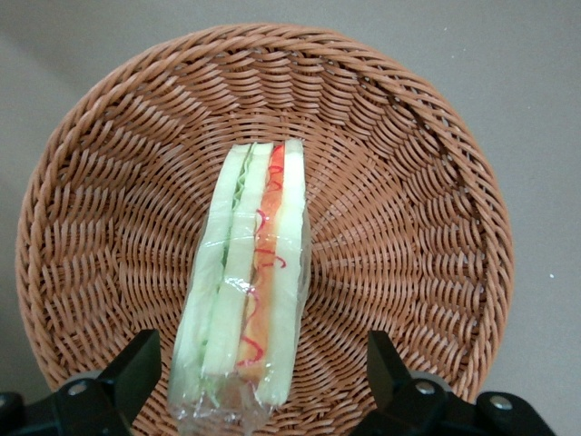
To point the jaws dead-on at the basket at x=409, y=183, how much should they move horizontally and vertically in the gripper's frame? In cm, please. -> 9.1 to the right; 6.6 up
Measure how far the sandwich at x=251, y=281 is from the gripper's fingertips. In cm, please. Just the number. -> 2.8
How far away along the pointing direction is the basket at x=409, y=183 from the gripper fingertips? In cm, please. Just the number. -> 8.3
